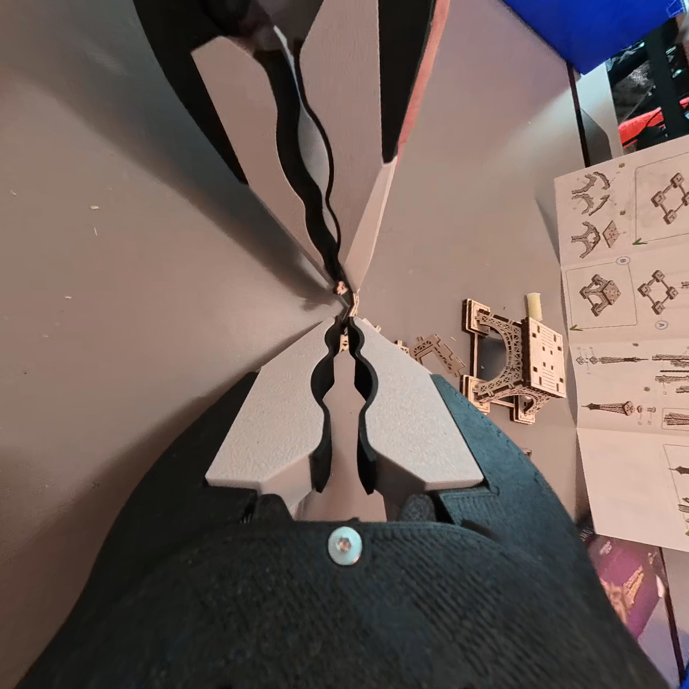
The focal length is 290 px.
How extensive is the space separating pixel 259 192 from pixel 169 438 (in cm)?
10.6

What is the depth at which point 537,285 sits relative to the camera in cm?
28.1

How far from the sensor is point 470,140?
26.2cm

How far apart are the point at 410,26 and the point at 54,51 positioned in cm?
14.4

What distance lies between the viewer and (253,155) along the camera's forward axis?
10.9 cm

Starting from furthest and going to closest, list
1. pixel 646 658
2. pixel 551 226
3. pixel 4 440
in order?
pixel 551 226
pixel 4 440
pixel 646 658

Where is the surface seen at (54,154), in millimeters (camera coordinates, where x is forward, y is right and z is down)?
(111, -112, -73)

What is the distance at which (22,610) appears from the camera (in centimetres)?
8.9

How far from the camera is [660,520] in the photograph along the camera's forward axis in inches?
8.93

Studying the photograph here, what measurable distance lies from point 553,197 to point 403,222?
0.249 meters

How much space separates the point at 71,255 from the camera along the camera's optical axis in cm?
10.9

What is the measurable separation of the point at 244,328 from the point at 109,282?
5.3cm

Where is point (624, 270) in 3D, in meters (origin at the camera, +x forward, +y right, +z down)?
(0.279, 0.271, -0.072)

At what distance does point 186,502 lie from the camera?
0.059 meters

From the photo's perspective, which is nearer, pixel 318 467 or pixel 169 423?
pixel 318 467

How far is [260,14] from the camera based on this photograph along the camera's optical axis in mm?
93

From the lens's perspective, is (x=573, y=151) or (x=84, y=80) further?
(x=573, y=151)

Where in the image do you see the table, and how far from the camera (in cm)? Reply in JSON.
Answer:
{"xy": [112, 298], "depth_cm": 11.3}
